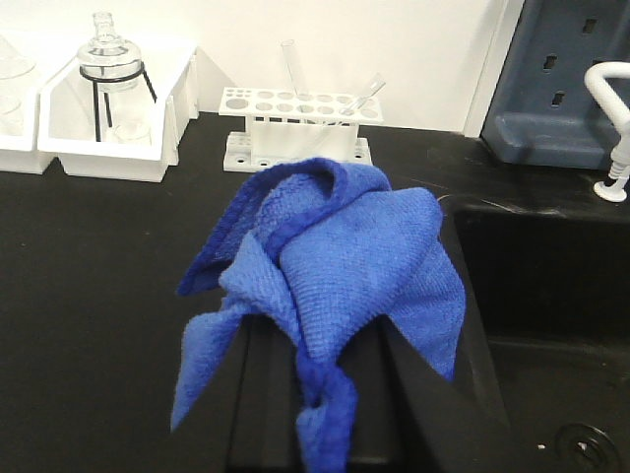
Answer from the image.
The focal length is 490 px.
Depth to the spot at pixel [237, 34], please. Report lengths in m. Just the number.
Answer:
0.748
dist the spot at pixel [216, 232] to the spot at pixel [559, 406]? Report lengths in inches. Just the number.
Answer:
31.6
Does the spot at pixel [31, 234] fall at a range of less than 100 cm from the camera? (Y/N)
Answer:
Y
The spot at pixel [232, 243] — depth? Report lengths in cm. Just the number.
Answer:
16.0
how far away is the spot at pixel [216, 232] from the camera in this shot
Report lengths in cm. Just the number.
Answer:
16.0
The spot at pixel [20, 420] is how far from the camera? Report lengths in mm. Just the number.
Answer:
411
